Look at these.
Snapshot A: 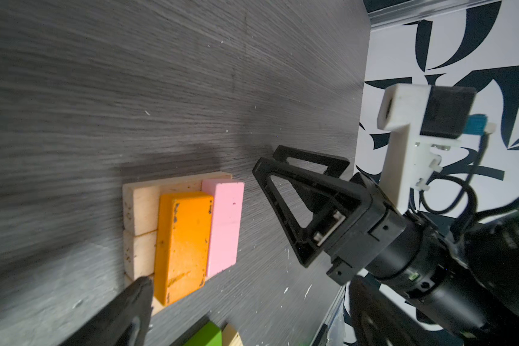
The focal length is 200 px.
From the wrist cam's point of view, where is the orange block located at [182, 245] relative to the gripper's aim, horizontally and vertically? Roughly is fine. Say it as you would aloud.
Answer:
Left thirty-six millimetres; up one millimetre
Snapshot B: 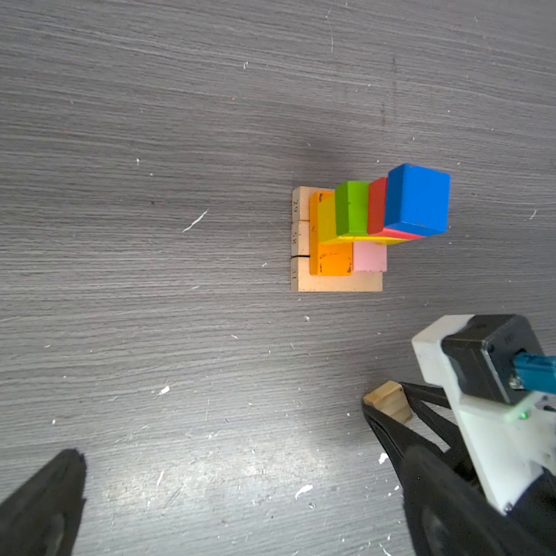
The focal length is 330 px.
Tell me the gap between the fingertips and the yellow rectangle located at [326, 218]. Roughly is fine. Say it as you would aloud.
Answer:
One hundred seventy-one millimetres
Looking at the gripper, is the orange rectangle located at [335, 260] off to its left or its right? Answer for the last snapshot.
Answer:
Right
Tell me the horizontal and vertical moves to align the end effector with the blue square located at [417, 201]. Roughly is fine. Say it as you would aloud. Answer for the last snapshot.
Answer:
Right ninety-five millimetres; up forty-five millimetres
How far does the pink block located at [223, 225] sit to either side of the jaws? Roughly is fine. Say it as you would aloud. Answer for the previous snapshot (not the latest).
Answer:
Left fifteen millimetres
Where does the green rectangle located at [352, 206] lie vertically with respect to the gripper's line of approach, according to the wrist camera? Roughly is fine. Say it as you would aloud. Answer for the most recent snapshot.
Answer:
Up thirty-six millimetres
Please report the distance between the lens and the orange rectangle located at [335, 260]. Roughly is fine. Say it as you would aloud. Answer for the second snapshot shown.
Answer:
Two hundred forty-three millimetres
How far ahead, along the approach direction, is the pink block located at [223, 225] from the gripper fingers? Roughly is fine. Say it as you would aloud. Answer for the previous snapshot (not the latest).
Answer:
Fifty millimetres
